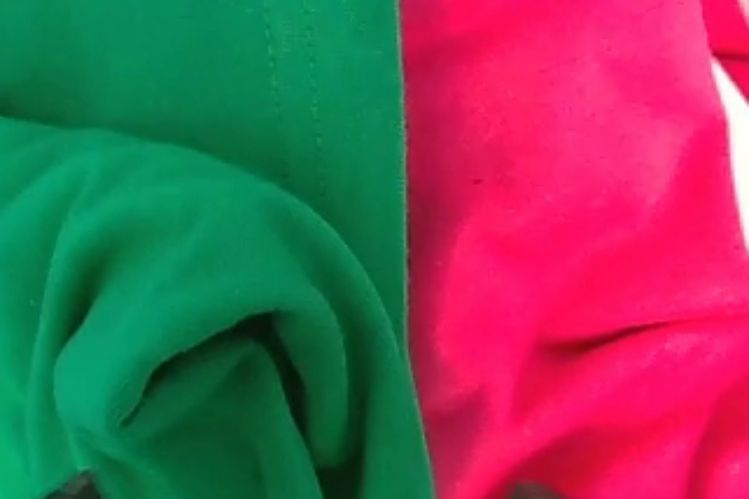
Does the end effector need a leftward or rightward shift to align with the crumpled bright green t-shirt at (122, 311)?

left

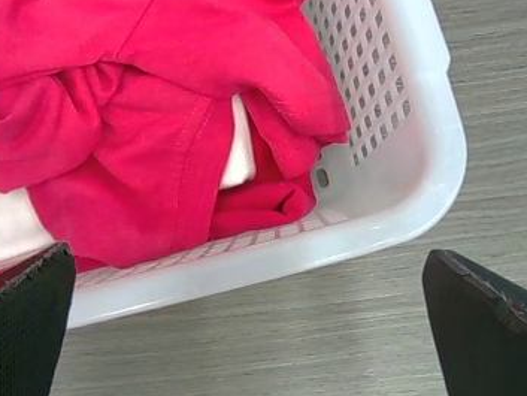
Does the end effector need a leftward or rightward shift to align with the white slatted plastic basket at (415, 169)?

right

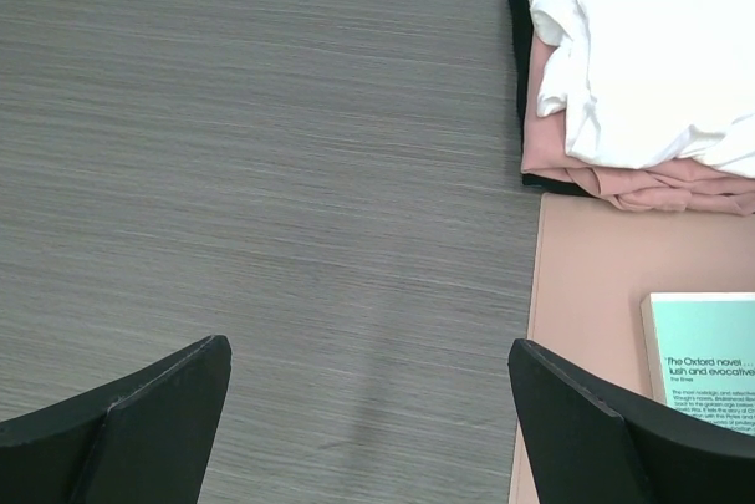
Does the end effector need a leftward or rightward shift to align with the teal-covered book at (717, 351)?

right

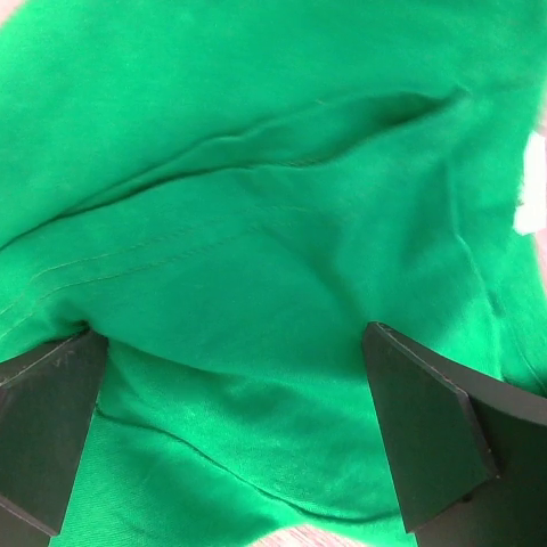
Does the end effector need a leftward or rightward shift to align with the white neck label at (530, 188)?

right

